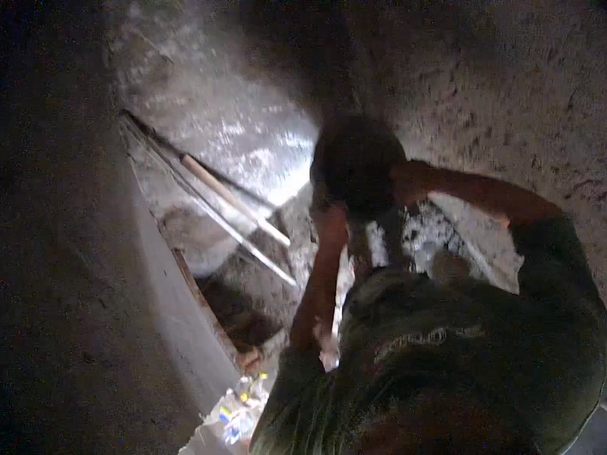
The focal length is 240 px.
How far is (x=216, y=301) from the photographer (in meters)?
1.854

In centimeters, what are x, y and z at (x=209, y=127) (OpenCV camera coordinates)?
(-36.9, -38.2, 79.1)

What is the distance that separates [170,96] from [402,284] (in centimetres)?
86.2

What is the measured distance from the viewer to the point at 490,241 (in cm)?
87.3

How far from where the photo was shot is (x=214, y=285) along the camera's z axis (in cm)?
186.0

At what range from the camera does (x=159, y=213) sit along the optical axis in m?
0.960

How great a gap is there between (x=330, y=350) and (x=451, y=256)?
3.982ft

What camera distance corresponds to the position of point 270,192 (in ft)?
4.786

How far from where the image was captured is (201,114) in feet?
2.358

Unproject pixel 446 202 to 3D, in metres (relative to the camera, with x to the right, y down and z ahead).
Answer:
(0.785, -0.145, 1.118)

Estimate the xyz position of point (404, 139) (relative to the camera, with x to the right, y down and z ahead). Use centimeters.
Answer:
(46.9, -42.4, 97.7)

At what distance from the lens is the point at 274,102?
88.3 cm

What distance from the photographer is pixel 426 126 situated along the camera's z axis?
708 millimetres

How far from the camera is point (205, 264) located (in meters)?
1.591
